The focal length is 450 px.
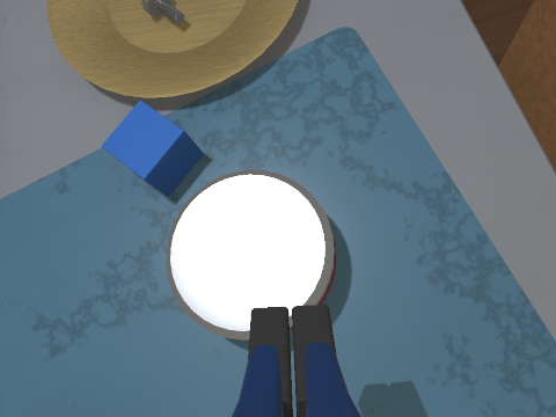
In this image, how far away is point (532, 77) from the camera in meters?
0.832

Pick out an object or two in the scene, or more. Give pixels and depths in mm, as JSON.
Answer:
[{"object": "block", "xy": [153, 148], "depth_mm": 244}, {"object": "bolt", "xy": [162, 8], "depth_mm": 290}, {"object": "can", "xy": [249, 250], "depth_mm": 220}]

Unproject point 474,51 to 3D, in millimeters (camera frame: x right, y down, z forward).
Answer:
(117, -93, 266)

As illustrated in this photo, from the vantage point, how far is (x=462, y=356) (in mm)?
224

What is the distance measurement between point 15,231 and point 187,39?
0.529 feet

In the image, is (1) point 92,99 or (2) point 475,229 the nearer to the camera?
(2) point 475,229

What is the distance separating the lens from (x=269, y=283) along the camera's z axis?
0.214m

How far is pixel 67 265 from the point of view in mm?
272

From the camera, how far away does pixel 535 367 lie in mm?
217

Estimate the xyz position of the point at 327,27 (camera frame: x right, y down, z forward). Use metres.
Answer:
(0.031, -0.115, 0.286)

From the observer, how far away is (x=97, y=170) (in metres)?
0.285

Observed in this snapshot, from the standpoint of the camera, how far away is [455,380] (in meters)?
0.222

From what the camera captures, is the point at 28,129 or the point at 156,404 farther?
the point at 28,129

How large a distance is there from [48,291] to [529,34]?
0.863 m

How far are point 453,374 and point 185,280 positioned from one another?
0.140 m

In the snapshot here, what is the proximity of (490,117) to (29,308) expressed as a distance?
289 millimetres

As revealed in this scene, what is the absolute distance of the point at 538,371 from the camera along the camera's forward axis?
0.711ft
